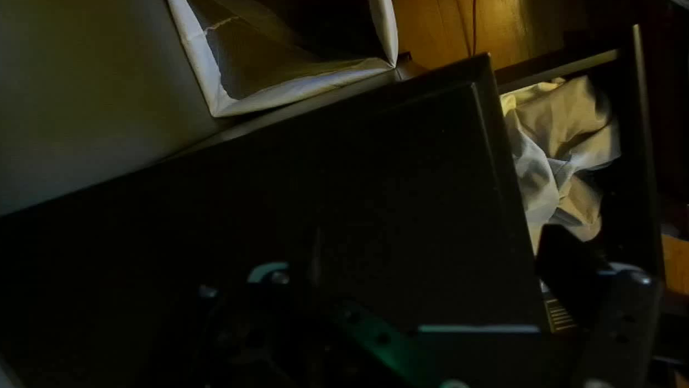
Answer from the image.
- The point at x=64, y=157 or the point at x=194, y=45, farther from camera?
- The point at x=194, y=45
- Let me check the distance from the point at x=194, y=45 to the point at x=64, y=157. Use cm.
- 40.5 centimetres
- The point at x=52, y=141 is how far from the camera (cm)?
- 65.7 centimetres
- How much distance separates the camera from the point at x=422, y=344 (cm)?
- 8.1 centimetres
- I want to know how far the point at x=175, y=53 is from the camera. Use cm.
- 91.9 centimetres
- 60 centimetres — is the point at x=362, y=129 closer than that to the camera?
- Yes
